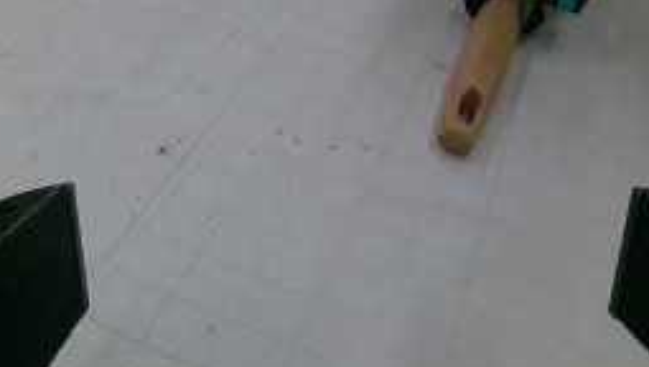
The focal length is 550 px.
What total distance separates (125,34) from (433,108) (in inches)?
6.66

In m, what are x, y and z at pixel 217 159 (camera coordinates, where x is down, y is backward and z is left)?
(-0.011, -0.237, 0.046)

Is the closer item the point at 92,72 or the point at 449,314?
the point at 449,314

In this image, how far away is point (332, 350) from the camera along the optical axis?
0.183 m

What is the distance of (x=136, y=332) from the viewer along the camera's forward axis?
18.3 centimetres

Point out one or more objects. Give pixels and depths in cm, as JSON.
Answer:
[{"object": "handle", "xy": [484, 62], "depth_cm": 26.3}]

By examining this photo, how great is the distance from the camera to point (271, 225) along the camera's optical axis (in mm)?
215

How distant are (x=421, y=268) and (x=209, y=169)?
0.096 m

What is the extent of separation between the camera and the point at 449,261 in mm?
210

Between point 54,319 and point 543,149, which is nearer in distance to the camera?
point 54,319

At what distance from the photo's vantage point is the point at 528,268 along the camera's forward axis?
0.687 ft

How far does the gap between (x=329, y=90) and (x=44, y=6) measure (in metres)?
0.179

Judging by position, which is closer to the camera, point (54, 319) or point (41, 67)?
point (54, 319)

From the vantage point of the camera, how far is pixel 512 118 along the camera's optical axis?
26.5 cm

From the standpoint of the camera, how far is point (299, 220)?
0.218m

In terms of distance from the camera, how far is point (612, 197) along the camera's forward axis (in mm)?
235

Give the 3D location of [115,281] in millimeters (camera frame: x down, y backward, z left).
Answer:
(35, -195, 75)

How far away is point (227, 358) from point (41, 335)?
0.346 feet
